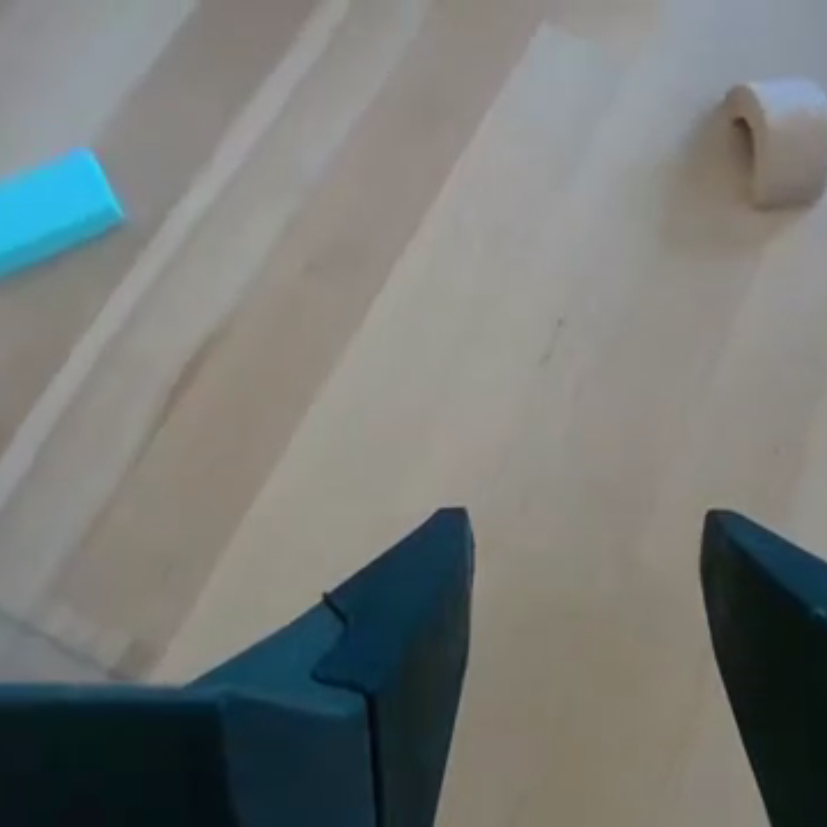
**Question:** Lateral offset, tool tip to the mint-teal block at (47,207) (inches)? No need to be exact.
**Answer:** 8 inches left.

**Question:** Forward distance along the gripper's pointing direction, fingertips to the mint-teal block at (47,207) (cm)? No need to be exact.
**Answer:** Around 21 centimetres.

